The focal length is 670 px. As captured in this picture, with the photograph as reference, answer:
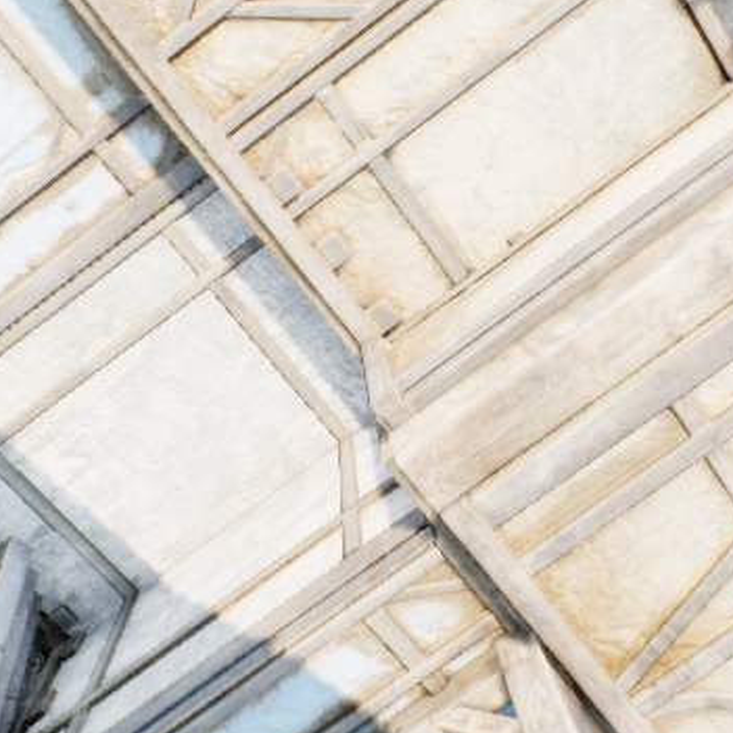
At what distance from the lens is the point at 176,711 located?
330cm

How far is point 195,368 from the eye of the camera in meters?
4.29

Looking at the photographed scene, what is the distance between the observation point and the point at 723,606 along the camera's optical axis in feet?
9.68

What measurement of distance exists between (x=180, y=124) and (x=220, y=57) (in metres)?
0.39

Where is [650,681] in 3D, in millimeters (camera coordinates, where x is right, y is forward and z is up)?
(1246, 3050, -1355)

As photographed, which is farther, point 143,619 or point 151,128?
point 143,619

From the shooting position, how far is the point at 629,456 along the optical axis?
106 inches

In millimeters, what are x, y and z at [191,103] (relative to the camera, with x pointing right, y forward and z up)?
(-857, 3180, 1298)

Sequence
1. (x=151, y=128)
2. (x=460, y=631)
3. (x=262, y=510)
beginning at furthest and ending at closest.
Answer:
(x=262, y=510), (x=151, y=128), (x=460, y=631)

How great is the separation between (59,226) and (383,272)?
77.7 inches

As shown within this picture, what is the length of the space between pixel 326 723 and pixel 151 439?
2.04 metres

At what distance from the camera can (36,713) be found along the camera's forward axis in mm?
4187

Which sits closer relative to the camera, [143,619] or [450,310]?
[450,310]

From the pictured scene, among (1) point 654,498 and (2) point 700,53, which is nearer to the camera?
(1) point 654,498

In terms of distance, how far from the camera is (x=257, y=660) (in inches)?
125

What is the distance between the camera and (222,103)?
3.23 metres

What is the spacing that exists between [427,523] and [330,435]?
1541 mm

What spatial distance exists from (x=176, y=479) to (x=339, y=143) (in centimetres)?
248

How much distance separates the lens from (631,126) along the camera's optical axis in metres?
3.37

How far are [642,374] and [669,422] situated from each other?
10.2 inches

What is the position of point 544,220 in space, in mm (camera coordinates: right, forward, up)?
(958, 3490, 796)

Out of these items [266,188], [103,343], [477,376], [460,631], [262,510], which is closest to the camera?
[477,376]

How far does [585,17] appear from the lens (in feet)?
10.4
